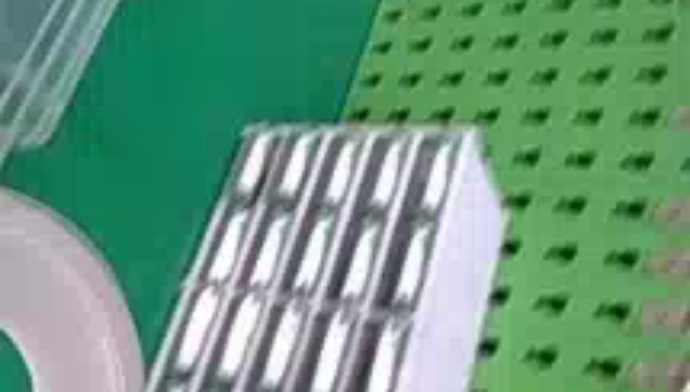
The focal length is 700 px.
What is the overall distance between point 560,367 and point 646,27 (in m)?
0.366

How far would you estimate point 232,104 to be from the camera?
0.652 meters

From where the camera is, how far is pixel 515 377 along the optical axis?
1.989ft

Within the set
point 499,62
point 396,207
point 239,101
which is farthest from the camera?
point 499,62

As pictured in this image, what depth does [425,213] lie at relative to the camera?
537 millimetres

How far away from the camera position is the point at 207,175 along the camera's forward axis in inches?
24.55

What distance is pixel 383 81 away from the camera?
0.838 meters

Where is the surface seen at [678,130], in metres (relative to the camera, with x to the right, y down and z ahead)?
(0.303, -0.059, 0.671)

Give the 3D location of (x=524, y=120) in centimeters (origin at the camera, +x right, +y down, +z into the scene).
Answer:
(18.1, -7.6, 73.9)

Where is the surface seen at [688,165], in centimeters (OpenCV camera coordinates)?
(30.4, -2.6, 65.3)

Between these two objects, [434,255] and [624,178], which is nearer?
[434,255]

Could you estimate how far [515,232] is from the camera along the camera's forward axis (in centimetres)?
67.7

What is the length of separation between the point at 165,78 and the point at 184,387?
9.96 inches

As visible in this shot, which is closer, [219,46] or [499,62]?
[219,46]

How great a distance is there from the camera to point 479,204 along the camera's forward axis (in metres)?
0.597

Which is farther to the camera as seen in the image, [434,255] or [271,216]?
[271,216]

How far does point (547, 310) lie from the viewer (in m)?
0.630

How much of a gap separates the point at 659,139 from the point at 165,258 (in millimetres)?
463

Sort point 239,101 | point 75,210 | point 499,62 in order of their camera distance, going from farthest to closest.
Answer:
1. point 499,62
2. point 239,101
3. point 75,210

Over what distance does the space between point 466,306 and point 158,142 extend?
0.951 feet

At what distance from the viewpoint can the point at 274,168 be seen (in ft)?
2.023

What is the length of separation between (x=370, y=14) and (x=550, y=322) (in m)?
0.457

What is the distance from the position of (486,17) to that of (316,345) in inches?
18.91
